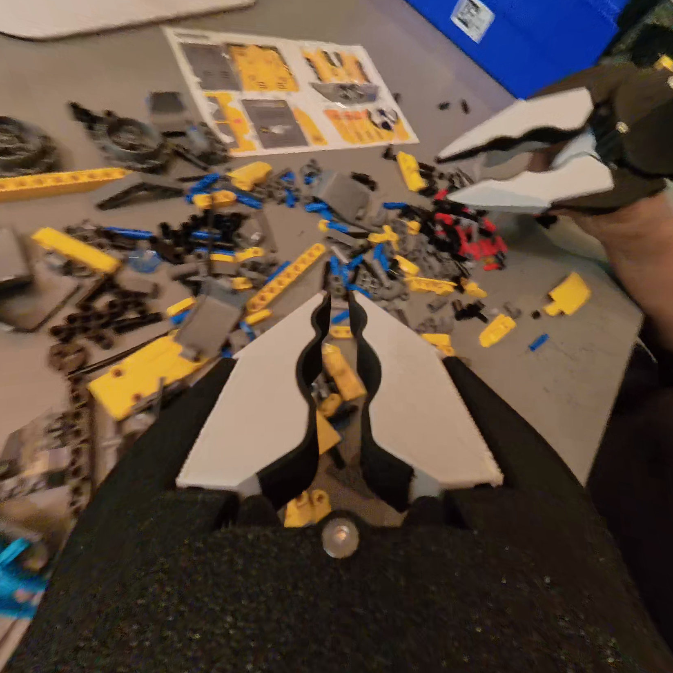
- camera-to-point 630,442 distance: 29.0 cm
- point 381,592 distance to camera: 4.7 cm
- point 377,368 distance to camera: 9.5 cm
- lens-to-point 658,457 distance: 26.7 cm
